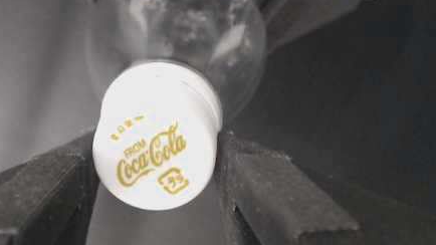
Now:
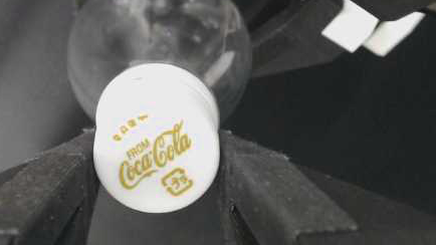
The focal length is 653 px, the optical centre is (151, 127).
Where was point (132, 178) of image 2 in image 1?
[129, 176]
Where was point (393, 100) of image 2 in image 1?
out of view
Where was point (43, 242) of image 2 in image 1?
on the gripper
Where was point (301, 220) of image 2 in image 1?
on the gripper
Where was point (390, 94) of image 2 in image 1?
out of view
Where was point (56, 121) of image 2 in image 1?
hidden
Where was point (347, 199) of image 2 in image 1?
on the gripper
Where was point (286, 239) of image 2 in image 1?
on the gripper
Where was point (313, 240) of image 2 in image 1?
on the gripper
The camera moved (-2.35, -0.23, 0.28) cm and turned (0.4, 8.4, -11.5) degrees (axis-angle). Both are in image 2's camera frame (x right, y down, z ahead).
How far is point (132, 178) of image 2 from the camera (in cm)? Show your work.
Same point in image 1: (129, 176)
Lens distortion: small
Corrected for the turn = (129, 176) rotated by (-0.4, -8.4, 11.5) degrees = (23, 166)
Disparity in x = 23 - 132 = -109 px
Pixels from centre = 23 - 151 = -128 px
Depth = (focal length × move right - pixels from centre × move ahead) / disparity = (653 × (-2.35) - (-128) × 0.28) / (-109) = (-1534.55 - (-35.84)) / (-109) = -1498.71 / (-109) = 13.7 cm
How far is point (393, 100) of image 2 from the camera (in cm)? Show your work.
Same point in image 1: out of view, so can't triangulate
Depth by eye ≈ 33.3 cm
